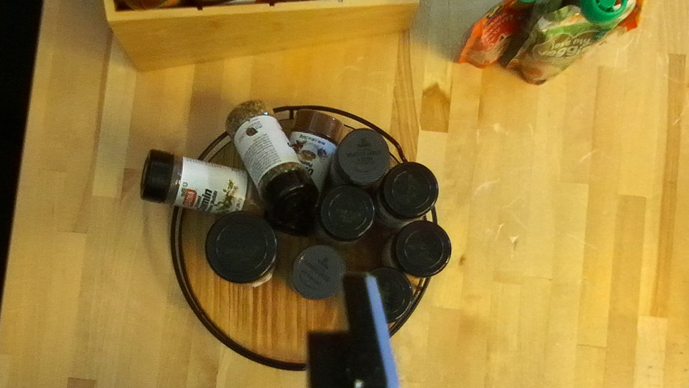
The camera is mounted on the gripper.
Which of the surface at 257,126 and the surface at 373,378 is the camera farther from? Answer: surface at 257,126
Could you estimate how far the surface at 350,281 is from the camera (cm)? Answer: 13.7
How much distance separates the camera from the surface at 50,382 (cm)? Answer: 64.0
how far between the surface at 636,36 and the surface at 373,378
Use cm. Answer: 71.1
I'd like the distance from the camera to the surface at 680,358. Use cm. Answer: 69.2
